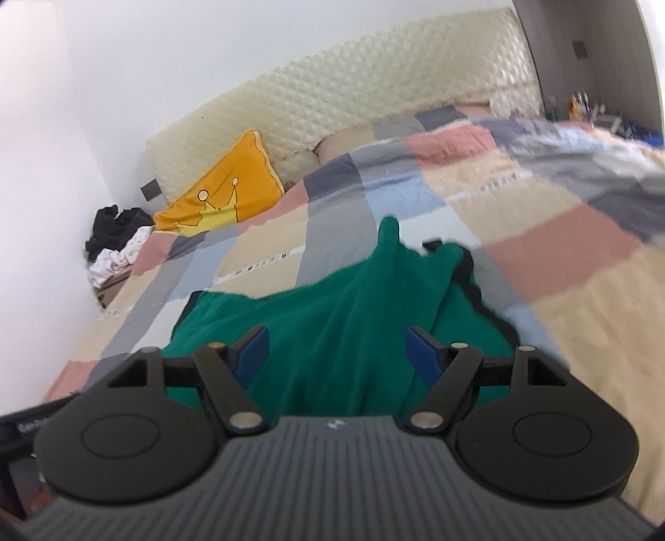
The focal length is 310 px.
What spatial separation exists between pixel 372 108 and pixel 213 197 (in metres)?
0.711

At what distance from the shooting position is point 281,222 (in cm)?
83.6

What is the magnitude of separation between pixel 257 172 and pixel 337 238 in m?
0.606

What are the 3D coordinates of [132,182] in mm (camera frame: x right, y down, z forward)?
(-1140, -413, 1393)

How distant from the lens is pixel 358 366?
20.8 centimetres

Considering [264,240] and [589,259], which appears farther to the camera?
[264,240]

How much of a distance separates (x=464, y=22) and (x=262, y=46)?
841mm

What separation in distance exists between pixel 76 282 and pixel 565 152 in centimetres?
195.4

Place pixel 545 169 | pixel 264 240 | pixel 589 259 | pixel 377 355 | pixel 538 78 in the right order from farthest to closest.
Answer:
1. pixel 538 78
2. pixel 264 240
3. pixel 545 169
4. pixel 589 259
5. pixel 377 355

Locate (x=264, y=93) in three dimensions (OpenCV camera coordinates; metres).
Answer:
(-0.298, -0.664, 1.092)

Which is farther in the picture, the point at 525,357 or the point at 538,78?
the point at 538,78

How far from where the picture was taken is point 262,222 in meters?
0.896

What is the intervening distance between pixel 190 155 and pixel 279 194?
1.683 feet

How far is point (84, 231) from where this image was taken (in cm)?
119.4

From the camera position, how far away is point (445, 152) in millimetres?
788

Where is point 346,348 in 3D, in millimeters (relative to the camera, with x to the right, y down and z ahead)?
(6, 67, 221)

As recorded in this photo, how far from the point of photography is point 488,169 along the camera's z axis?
0.696m

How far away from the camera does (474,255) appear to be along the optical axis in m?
0.445

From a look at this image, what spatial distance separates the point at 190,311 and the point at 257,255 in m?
0.289

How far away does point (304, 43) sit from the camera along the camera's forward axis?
1.034 meters

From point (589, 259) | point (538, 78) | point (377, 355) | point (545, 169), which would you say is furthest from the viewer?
point (538, 78)

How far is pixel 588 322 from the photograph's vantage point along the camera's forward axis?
24.5 centimetres
